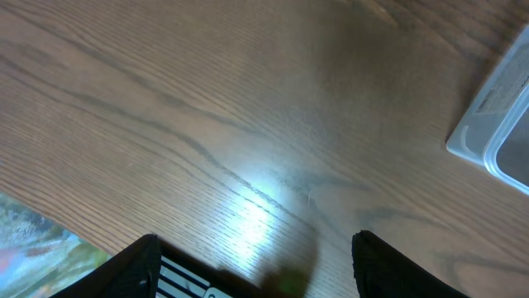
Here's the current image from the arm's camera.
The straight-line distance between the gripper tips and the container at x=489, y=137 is 9.2 in.
